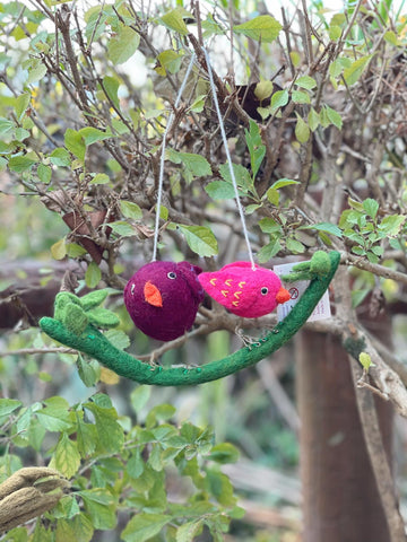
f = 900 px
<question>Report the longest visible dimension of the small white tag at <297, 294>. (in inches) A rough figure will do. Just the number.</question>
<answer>2</answer>
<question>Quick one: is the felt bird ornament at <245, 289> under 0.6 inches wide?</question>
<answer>nope</answer>
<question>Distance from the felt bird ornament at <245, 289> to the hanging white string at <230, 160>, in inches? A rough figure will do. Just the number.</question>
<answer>4</answer>
